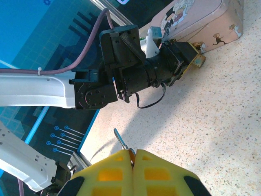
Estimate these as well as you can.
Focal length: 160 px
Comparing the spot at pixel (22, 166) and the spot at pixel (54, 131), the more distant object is the spot at pixel (54, 131).
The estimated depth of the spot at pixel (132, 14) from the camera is 84.8 centimetres.
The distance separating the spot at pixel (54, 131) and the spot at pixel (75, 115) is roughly 12.0 centimetres.
